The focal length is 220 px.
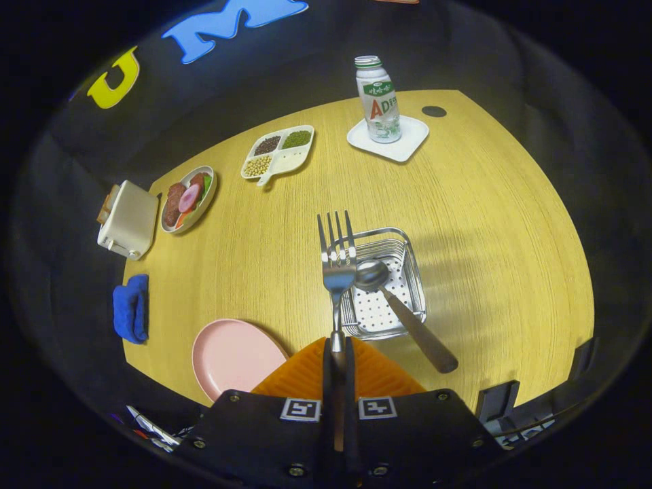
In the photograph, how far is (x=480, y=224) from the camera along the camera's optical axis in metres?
0.253

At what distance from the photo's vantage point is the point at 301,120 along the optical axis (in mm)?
507

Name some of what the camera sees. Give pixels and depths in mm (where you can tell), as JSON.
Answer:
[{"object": "pink plate", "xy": [232, 357], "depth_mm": 277}, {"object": "white toaster", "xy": [127, 220]}, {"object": "spoon", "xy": [400, 314]}, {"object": "metal fork", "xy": [337, 261]}, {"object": "white coaster", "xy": [400, 145], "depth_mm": 353}, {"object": "bottle", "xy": [378, 100], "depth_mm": 281}]

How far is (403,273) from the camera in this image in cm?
25.1

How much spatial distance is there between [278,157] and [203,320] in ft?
1.311

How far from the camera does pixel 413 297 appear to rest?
0.231m

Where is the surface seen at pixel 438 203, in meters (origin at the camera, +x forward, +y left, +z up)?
(0.290, -0.166, 0.071)

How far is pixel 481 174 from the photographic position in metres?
0.285

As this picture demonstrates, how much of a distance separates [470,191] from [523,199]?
106mm

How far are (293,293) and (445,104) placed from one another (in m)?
0.617

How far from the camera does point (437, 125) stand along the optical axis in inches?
14.09

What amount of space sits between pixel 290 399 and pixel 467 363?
24.0cm

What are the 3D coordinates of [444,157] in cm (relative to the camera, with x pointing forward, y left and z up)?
(32.2, -21.0, 18.3)

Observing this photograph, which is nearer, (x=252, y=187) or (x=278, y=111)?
(x=252, y=187)

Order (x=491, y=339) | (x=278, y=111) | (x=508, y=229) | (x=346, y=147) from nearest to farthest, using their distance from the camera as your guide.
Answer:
(x=491, y=339) → (x=508, y=229) → (x=346, y=147) → (x=278, y=111)

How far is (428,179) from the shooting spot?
313 mm

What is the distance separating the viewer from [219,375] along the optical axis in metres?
0.269

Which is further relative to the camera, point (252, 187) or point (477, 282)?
point (252, 187)
